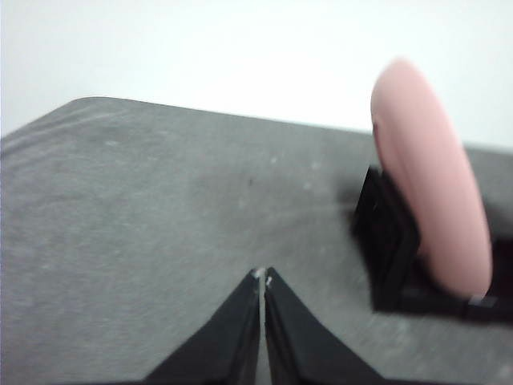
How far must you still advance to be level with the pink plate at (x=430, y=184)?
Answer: Estimated 11.5cm.
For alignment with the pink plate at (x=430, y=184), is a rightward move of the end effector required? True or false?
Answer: True
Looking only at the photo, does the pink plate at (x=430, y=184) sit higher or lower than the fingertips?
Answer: The pink plate at (x=430, y=184) is higher in the photo.
